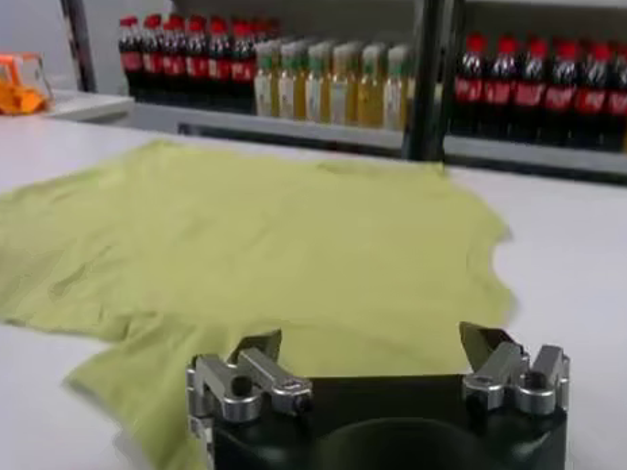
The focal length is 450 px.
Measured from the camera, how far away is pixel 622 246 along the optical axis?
43.0 centimetres

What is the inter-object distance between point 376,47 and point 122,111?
63.6 centimetres

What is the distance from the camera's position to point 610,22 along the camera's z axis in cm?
114.0

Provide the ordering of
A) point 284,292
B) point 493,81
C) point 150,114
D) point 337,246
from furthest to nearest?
point 150,114 → point 493,81 → point 337,246 → point 284,292

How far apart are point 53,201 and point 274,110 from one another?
831 mm

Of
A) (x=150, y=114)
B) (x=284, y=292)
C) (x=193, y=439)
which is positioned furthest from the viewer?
(x=150, y=114)

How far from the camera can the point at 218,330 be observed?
0.32 m

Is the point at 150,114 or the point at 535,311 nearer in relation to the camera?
the point at 535,311

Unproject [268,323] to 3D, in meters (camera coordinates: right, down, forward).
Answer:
(-0.031, 0.063, 0.323)

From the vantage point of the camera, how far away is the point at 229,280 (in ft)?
1.22

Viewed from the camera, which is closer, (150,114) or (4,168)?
(4,168)

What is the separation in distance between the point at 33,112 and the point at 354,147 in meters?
0.80

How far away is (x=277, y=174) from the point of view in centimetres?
60.4

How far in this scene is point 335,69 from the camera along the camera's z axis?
116.9cm

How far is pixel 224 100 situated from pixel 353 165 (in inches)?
31.91

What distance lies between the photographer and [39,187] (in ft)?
1.82

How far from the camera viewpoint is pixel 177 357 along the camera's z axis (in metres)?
0.29

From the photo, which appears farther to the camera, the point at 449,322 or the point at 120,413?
the point at 449,322

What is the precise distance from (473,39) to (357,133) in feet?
1.18

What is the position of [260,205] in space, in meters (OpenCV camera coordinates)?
(-0.058, -0.032, 0.510)

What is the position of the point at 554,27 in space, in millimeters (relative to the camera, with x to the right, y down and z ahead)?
(675, -582, 1188)

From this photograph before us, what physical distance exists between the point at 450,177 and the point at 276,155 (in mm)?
256

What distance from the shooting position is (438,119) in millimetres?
1034
